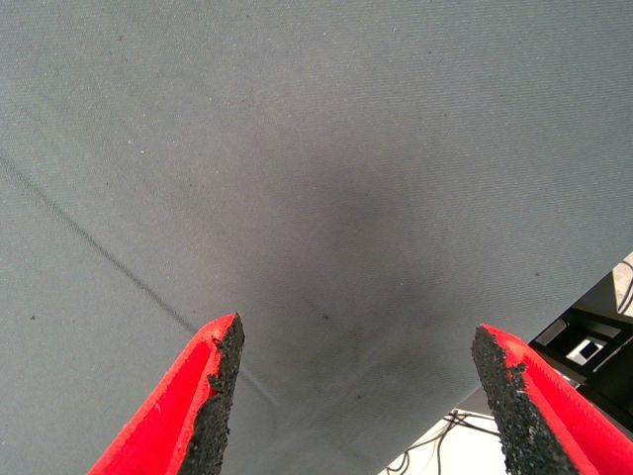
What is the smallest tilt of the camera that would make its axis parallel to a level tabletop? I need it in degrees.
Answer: 79 degrees
